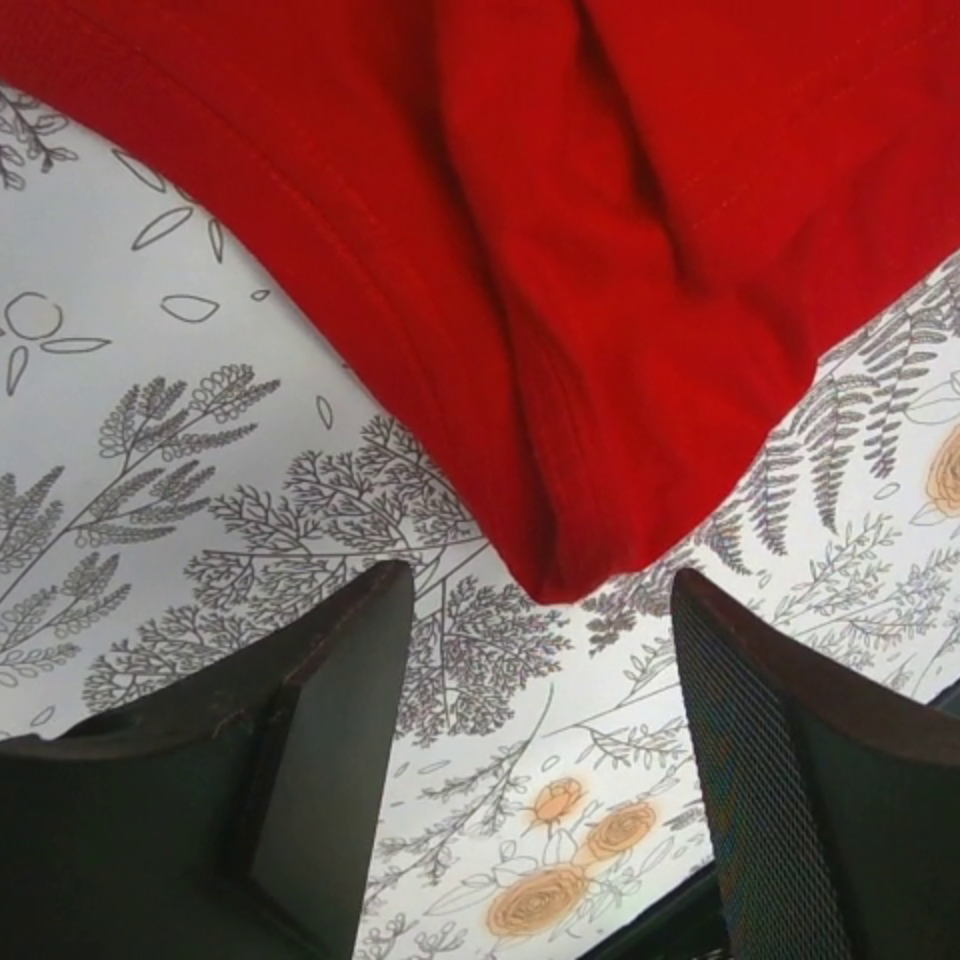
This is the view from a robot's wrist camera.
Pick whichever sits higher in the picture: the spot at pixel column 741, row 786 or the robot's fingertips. In the picture, the robot's fingertips appear higher than the spot at pixel column 741, row 786.
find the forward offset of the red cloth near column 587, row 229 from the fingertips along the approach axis The red cloth near column 587, row 229 is 38 millimeters ahead.
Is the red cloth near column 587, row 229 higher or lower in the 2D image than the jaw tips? In the 2D image, the red cloth near column 587, row 229 appears higher than the jaw tips.
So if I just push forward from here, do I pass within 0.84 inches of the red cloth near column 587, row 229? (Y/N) N
